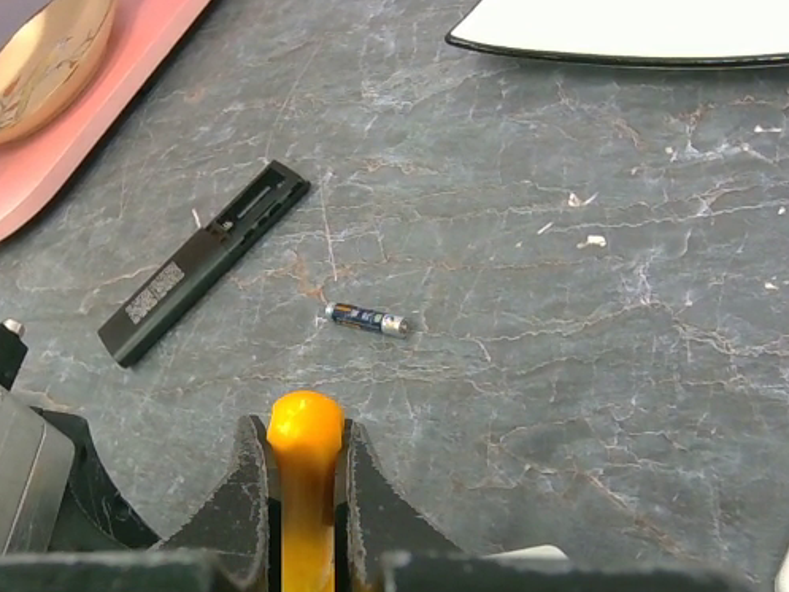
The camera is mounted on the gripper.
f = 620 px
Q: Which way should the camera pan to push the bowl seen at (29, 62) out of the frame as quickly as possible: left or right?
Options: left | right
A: right
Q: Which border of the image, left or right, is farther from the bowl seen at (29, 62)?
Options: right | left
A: right
